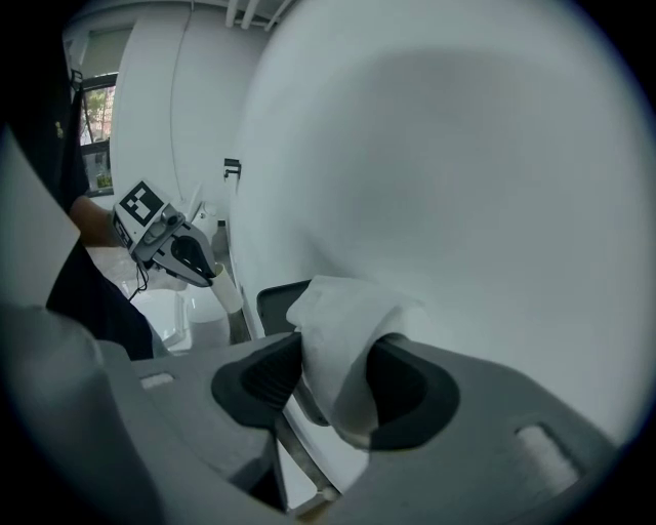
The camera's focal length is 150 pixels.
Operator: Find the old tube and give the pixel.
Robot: (226, 289)
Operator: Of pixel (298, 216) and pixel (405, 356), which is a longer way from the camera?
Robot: Pixel (298, 216).
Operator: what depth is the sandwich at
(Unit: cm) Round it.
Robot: Not visible.
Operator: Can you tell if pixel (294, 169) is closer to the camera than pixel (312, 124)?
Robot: Nope.
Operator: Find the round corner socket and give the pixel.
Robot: Can't see any round corner socket.
